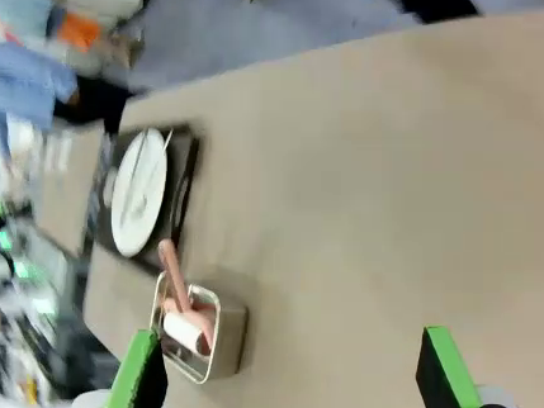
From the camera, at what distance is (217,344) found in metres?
0.563

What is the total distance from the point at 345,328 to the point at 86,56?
13.299ft

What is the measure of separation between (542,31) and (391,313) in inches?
12.40

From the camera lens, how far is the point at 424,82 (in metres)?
0.456

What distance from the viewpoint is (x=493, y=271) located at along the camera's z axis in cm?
36.6

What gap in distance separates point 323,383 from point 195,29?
9.138ft

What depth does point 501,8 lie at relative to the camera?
3.947 ft

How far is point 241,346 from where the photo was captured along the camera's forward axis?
60.6 centimetres

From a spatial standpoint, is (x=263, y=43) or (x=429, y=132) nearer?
(x=429, y=132)

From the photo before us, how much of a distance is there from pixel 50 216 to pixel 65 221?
34.2 cm

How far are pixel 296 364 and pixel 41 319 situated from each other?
1975 millimetres

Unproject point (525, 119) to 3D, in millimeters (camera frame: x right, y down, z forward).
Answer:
(225, -77, 363)

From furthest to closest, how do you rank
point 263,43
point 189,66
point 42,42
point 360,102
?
1. point 42,42
2. point 189,66
3. point 263,43
4. point 360,102

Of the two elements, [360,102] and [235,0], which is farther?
[235,0]

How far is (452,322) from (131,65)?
3793 millimetres

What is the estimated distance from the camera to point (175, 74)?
2947 mm

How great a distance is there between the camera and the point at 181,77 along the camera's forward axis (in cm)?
285.5

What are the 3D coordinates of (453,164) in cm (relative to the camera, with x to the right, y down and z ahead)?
(17.3, -3.9, 41.6)

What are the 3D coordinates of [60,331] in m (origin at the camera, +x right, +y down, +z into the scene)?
(-0.998, 0.584, 1.942)

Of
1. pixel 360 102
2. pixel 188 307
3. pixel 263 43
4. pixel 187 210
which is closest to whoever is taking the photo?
pixel 360 102

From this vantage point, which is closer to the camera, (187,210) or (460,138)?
(460,138)

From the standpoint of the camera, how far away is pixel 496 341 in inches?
13.84

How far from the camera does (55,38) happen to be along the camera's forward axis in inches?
135.96
